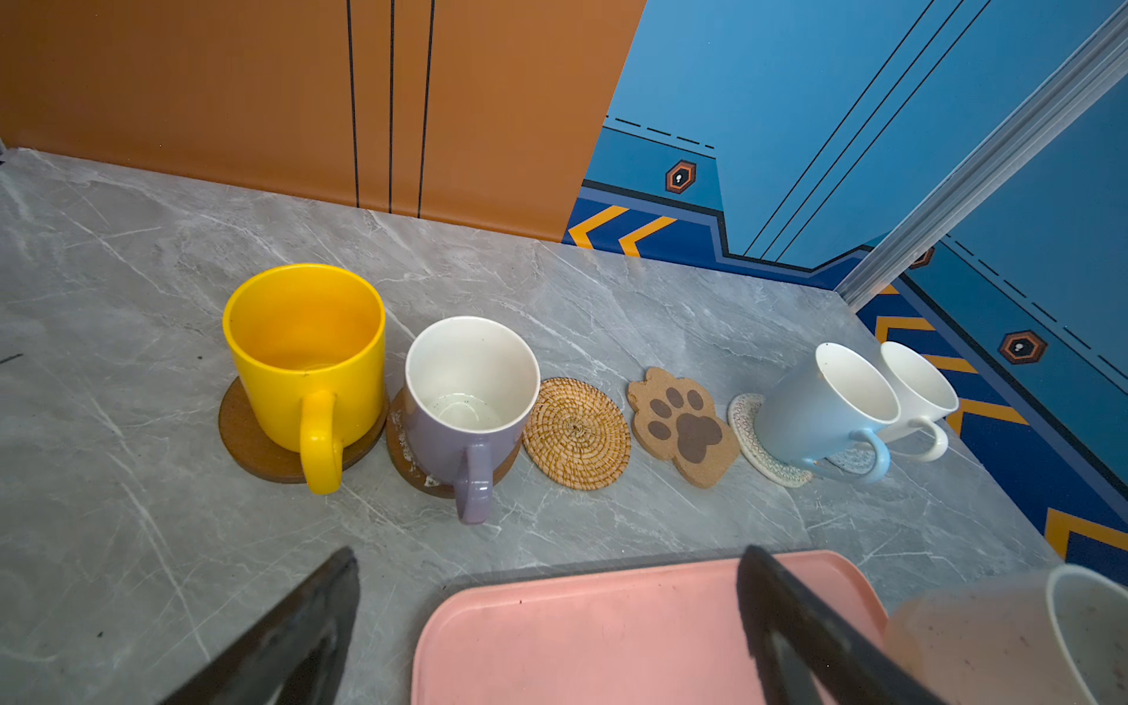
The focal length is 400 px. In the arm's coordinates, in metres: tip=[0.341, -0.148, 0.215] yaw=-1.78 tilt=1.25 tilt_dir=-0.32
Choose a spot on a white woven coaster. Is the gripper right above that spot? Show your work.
White woven coaster: pixel (748, 427)
Going straight down, the gripper lands at: (437, 680)
Error right in the image ≈ 0.296 m
Error up in the image ≈ 0.207 m
Image right, in the arm's axes = (cos(yaw), sin(yaw)) = (cos(-1.78), sin(-1.78)) = (-0.208, -0.978)
Image up, in the arm's axes = (-sin(yaw), cos(yaw)) = (0.978, -0.208)
Move = error right × image right + error up × image up = 0.296 × (-0.208, -0.978) + 0.207 × (0.978, -0.208) = (0.141, -0.333) m
Target = tip + move = (0.341, -0.148) + (0.141, -0.333) = (0.482, -0.481) m
Distance to move = √(0.141² + (-0.333)²) = 0.362 m
Lined up (within 0.02 m)? 0.362 ≥ 0.02, so no
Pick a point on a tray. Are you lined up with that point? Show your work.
Tray: pixel (610, 615)
Going straight down, the gripper lands at: (437, 680)
Error right in the image ≈ 0.113 m
Error up in the image ≈ 0.035 m
Image right, in the arm's axes = (cos(yaw), sin(yaw)) = (cos(-1.78), sin(-1.78)) = (-0.208, -0.978)
Image up, in the arm's axes = (-sin(yaw), cos(yaw)) = (0.978, -0.208)
Move = error right × image right + error up × image up = 0.113 × (-0.208, -0.978) + 0.035 × (0.978, -0.208) = (0.011, -0.118) m
Target = tip + move = (0.341, -0.148) + (0.011, -0.118) = (0.352, -0.266) m
Distance to move = √(0.011² + (-0.118)²) = 0.119 m
Lined up (within 0.02 m)? 0.119 ≥ 0.02, so no
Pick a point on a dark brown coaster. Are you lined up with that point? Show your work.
Dark brown coaster: pixel (400, 454)
Going straight down, the gripper lands at: (437, 680)
Error right in the image ≈ -0.050 m
Error up in the image ≈ 0.122 m
Image right, in the arm's axes = (cos(yaw), sin(yaw)) = (cos(-1.78), sin(-1.78)) = (-0.208, -0.978)
Image up, in the arm's axes = (-sin(yaw), cos(yaw)) = (0.978, -0.208)
Move = error right × image right + error up × image up = -0.050 × (-0.208, -0.978) + 0.122 × (0.978, -0.208) = (0.130, 0.024) m
Target = tip + move = (0.341, -0.148) + (0.130, 0.024) = (0.471, -0.124) m
Distance to move = √(0.130² + 0.024²) = 0.132 m
Lined up (within 0.02 m)? 0.132 ≥ 0.02, so no
